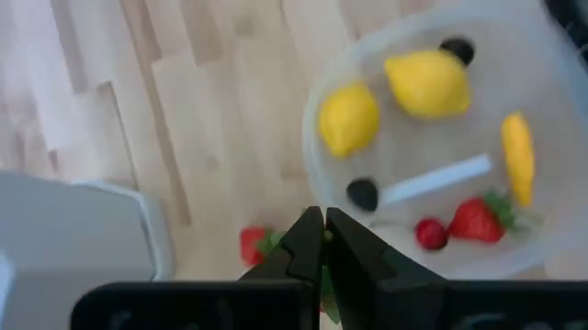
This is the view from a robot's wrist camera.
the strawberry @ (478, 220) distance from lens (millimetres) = 212
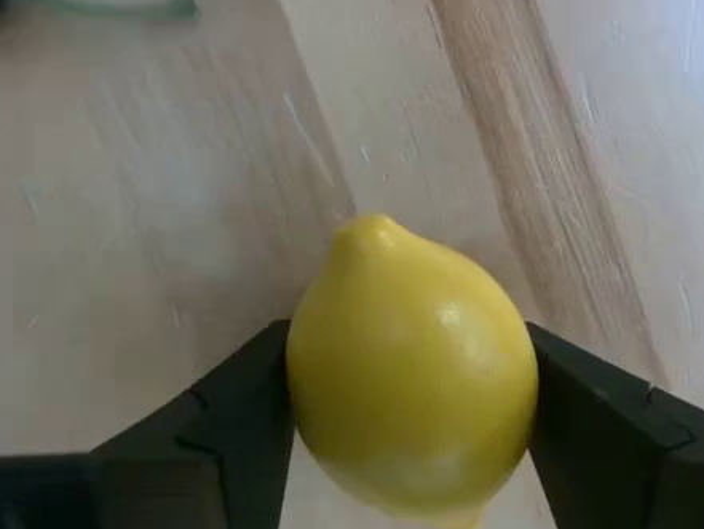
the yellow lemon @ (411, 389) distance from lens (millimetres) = 79
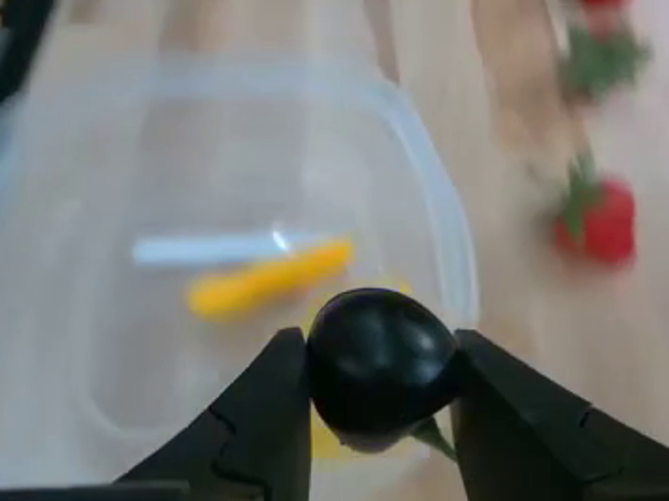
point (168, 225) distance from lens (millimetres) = 254
